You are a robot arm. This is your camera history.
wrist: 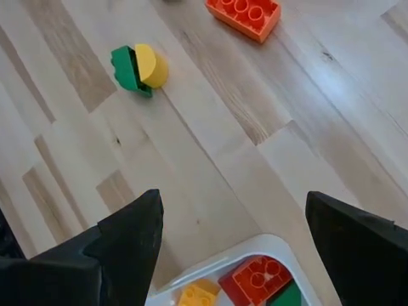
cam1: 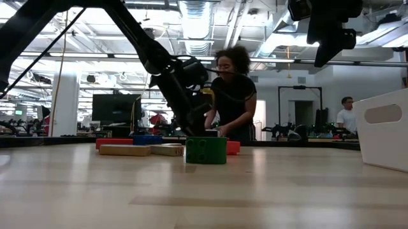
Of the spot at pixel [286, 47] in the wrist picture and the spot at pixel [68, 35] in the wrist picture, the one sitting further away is the spot at pixel [68, 35] in the wrist picture.
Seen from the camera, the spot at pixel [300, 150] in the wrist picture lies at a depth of 0.26 meters.
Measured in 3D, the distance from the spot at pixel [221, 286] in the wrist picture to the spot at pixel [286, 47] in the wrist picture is 0.23 meters.
